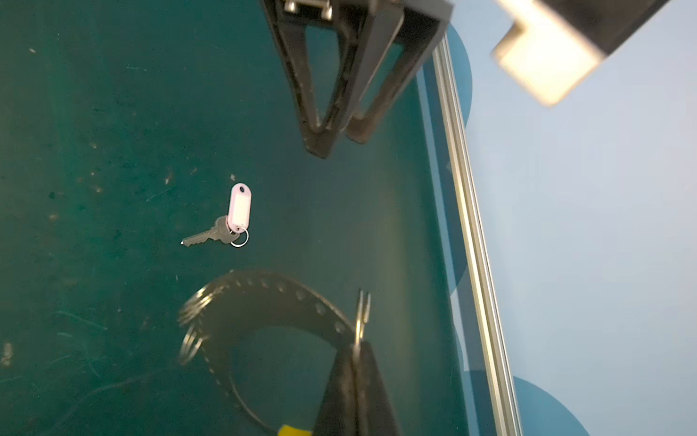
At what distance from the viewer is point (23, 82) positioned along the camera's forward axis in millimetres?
213

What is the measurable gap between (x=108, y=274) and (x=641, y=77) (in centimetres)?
71.2

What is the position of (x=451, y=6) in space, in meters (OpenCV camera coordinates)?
(0.047, -0.090, 0.135)

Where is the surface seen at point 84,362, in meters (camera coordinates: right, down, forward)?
(-0.173, 0.087, 0.220)

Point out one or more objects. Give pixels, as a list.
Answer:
- keyring (240, 211)

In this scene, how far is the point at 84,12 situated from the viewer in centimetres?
24.4

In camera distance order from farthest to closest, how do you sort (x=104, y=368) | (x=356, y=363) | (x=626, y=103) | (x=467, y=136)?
(x=467, y=136), (x=626, y=103), (x=104, y=368), (x=356, y=363)

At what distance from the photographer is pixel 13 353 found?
19.8 centimetres

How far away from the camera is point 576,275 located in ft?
1.679

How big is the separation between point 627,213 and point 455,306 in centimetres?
30.0

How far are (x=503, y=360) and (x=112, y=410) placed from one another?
521 millimetres

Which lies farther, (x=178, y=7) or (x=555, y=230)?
(x=555, y=230)

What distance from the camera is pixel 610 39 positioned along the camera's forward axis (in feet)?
0.321

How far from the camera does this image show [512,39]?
0.111 metres

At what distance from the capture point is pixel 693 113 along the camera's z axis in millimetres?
432

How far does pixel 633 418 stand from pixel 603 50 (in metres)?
0.561

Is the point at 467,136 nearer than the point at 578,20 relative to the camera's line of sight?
No

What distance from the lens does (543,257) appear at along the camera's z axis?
54.2cm
